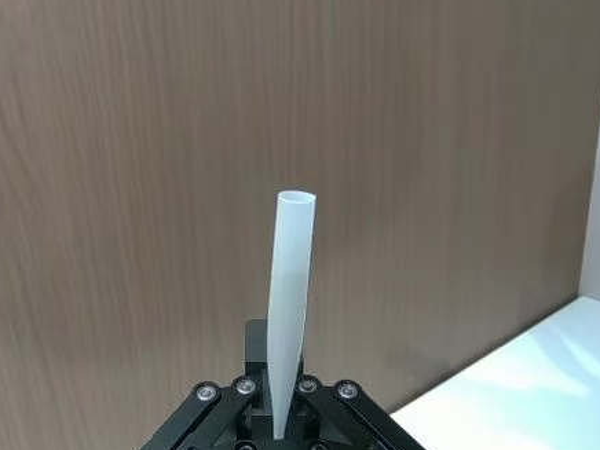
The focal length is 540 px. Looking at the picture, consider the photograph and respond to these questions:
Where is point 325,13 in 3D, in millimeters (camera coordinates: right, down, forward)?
(18, -150, 383)

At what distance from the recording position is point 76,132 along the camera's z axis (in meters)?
0.29

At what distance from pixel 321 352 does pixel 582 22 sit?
455mm

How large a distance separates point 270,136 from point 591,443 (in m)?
0.42

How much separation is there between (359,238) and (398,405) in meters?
0.21

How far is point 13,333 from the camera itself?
0.30 metres

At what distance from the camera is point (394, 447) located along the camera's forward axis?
0.14m

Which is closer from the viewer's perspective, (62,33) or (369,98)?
(62,33)

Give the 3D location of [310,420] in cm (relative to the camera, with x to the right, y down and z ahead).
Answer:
(0.3, 5.3, 14.8)

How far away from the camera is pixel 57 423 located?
1.076 ft

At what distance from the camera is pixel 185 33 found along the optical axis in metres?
0.32

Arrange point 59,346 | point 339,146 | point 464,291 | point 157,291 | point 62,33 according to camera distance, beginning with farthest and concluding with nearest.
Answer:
point 464,291
point 339,146
point 157,291
point 59,346
point 62,33

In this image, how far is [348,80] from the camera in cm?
41.2

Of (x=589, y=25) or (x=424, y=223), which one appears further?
(x=589, y=25)

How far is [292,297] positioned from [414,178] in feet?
1.20

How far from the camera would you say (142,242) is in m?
0.34

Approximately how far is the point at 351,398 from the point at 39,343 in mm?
233

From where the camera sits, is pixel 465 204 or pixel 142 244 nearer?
pixel 142 244

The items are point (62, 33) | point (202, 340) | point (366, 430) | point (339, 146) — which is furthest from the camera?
point (339, 146)

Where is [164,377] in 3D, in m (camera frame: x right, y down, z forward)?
(-0.095, 0.107, 0.372)

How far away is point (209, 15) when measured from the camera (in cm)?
32.7

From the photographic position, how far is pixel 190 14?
0.32 metres

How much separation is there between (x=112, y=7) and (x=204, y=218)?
142 millimetres
